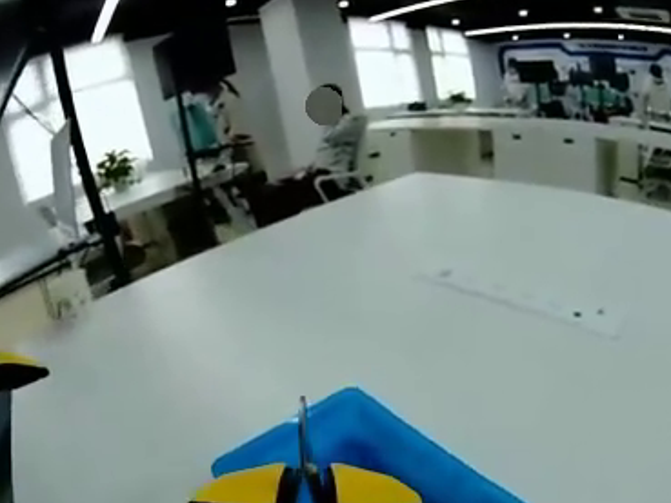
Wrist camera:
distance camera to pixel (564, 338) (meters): 0.35
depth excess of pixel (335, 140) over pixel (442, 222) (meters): 1.54
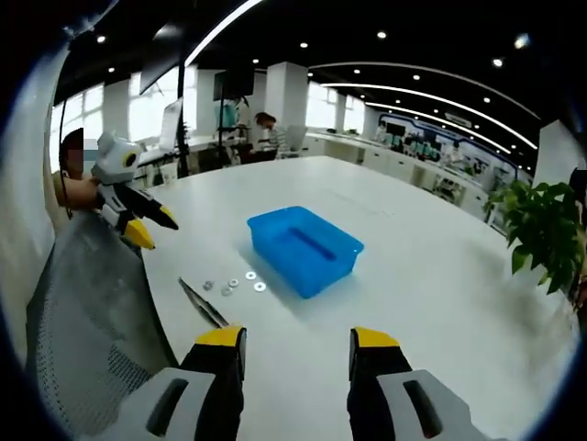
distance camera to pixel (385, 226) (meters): 0.47
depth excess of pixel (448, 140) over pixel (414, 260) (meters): 2.98
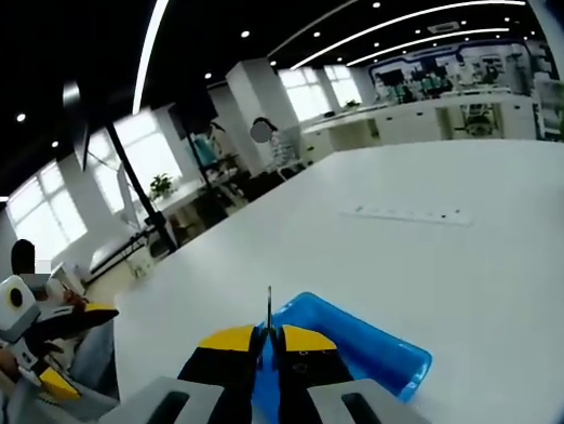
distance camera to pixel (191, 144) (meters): 1.69
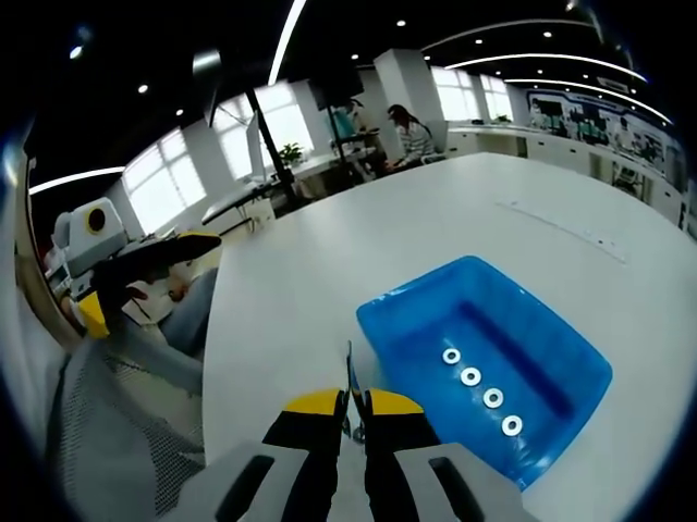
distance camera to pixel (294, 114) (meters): 3.28
